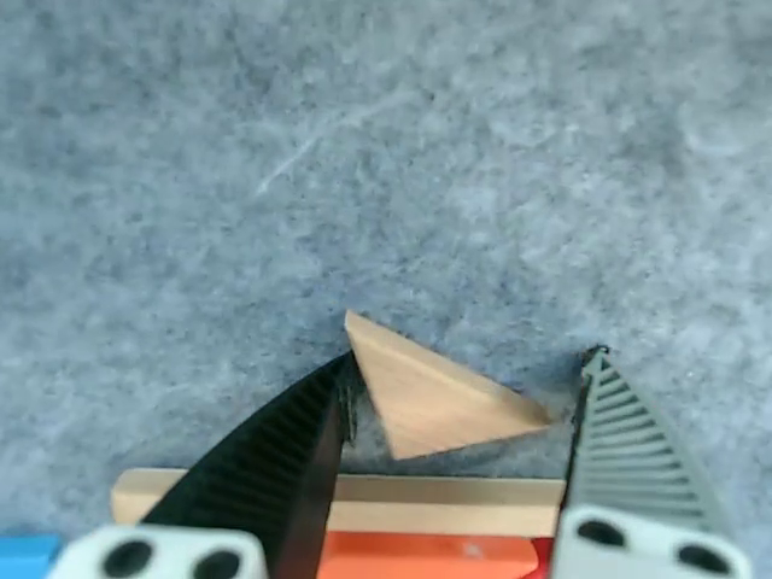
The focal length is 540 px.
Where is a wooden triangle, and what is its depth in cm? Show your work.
Pixel: (436, 407)
Edges: (403, 457), (451, 361)
Apparent span = sqrt((451 - 403)^2 + (457 - 361)^2) = 107 px
Physical span: about 2.2 cm
Distance = focal length * physical span / apparent span = 540 * 2.2 / 107 = 11.1 cm
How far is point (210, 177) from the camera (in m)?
0.10
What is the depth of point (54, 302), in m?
0.11
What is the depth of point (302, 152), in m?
0.10
